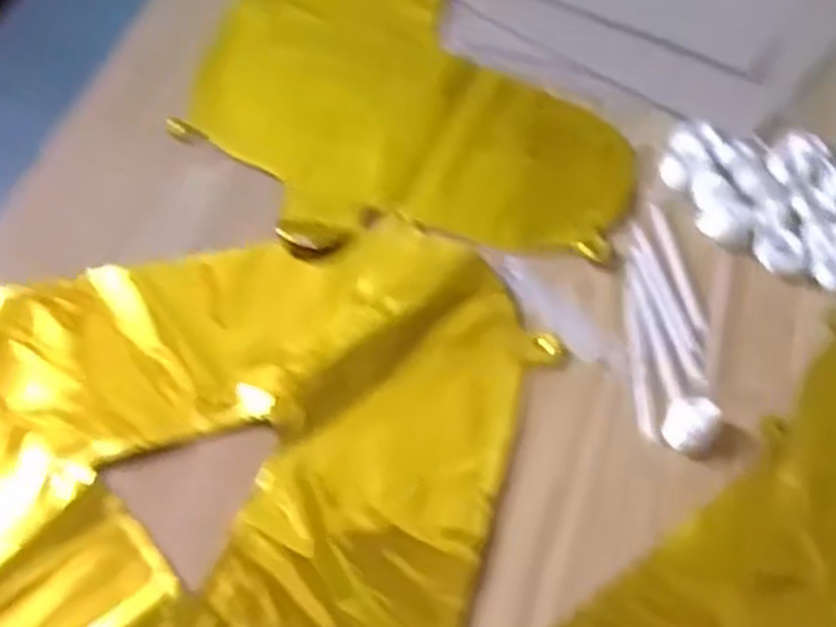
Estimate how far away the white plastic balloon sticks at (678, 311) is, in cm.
45.5
